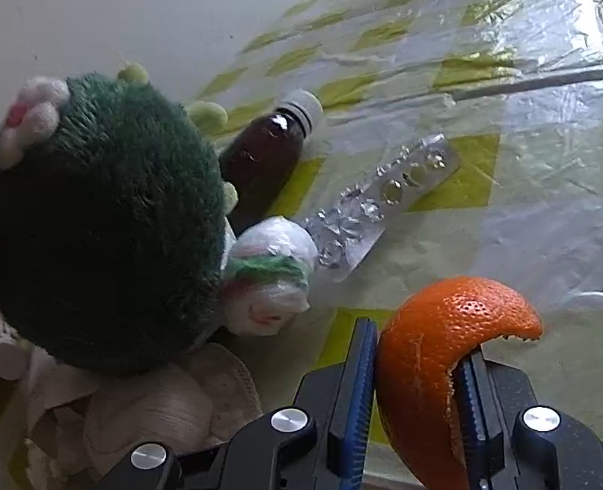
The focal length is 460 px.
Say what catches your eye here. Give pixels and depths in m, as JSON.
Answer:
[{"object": "desk", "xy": [557, 30], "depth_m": 0.260}]

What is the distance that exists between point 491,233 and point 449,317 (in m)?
0.097

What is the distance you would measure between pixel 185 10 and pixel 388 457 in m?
0.832

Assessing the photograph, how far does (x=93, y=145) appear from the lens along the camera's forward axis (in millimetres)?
120

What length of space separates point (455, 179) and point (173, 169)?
13.7 cm

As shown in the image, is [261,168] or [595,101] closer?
[595,101]

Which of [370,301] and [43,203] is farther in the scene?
[370,301]

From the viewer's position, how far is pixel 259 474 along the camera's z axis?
0.067 meters

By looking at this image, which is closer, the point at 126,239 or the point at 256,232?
the point at 126,239

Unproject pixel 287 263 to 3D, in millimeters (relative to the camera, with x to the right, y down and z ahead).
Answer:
(-5, 7, 166)

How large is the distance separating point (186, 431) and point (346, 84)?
0.286m

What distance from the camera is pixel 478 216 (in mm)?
186

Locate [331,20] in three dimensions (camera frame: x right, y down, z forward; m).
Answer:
(0.026, -0.270, 0.511)

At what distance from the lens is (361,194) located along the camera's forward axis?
202mm

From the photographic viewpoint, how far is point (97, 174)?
0.121m

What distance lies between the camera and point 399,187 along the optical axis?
20.5 cm

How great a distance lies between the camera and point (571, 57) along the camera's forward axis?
0.228m

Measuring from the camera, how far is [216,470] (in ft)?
0.247
